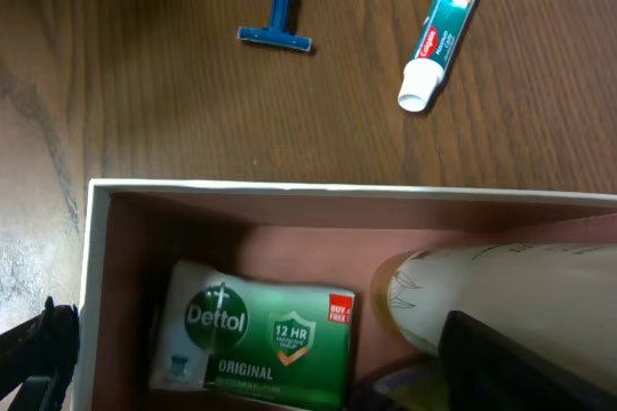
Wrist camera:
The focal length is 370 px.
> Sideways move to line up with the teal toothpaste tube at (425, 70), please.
0.091 m right
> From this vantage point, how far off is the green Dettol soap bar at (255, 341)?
0.163 m
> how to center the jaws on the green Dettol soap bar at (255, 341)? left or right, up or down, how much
0.001 m left, 0.052 m down
